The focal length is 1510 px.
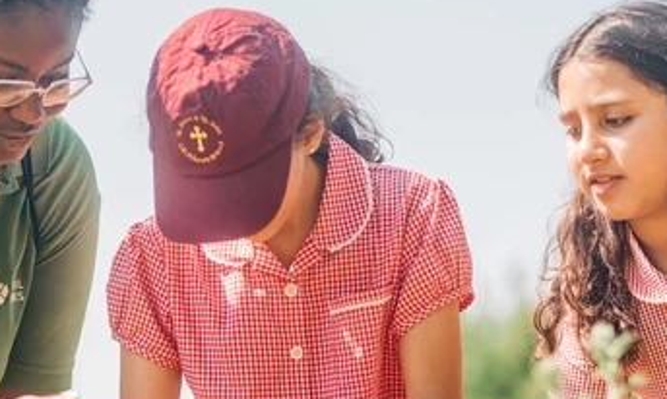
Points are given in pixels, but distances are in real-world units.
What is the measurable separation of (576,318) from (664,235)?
0.87 feet

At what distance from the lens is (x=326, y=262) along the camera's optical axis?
10.3 feet

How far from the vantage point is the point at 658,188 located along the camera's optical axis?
10.7ft

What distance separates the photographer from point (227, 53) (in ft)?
9.60

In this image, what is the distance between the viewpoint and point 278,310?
315 centimetres

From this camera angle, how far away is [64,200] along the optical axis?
3.55 metres

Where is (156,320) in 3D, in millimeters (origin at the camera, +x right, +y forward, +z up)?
(-376, 3192, -257)

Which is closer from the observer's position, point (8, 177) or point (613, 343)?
point (613, 343)

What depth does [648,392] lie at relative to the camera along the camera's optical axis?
329 cm

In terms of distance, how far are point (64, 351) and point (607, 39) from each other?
1.49 m

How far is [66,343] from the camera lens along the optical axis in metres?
3.68

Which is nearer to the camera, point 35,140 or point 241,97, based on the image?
point 241,97

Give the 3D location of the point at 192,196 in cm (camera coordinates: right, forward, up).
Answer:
(-27, 295, 1)

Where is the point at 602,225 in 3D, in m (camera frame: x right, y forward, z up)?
(0.61, 3.44, -0.06)

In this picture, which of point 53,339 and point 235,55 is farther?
point 53,339

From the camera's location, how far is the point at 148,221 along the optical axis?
10.8 ft

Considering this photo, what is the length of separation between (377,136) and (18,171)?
0.83m

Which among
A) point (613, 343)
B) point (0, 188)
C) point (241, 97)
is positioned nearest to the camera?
point (613, 343)

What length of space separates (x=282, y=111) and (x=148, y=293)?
1.78 feet

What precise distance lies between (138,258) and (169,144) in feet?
1.23

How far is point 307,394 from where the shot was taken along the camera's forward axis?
123 inches

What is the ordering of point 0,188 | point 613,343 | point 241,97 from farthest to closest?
point 0,188, point 241,97, point 613,343

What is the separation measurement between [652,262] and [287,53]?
98 centimetres
